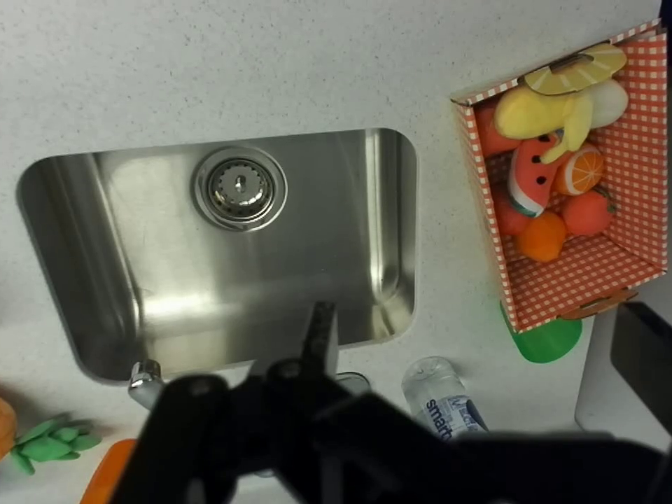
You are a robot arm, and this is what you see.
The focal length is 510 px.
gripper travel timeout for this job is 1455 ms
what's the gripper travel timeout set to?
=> 1455 ms
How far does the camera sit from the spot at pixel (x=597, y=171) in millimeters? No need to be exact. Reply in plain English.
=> It's 513mm away.
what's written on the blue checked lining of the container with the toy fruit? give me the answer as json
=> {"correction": "the checked lining is red and white, not blue", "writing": "none visible on the lining"}
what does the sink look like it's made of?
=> stainless steel
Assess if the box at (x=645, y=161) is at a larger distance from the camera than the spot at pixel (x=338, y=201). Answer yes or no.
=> no
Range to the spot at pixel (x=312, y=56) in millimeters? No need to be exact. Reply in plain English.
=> The spot at pixel (x=312, y=56) sits about 468mm away.
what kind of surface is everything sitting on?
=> it's a light speckled countertop with a sink set into it.
